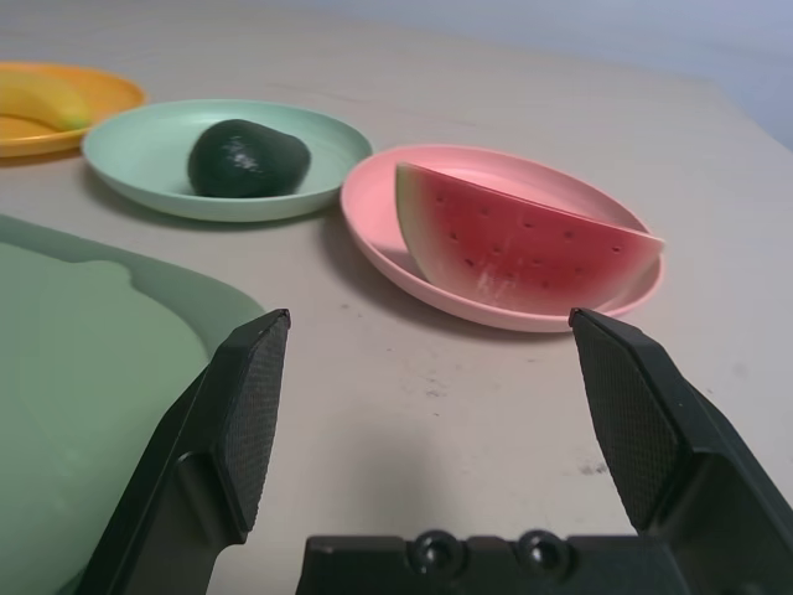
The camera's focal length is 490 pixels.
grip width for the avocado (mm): 46
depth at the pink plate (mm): 317
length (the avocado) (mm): 73
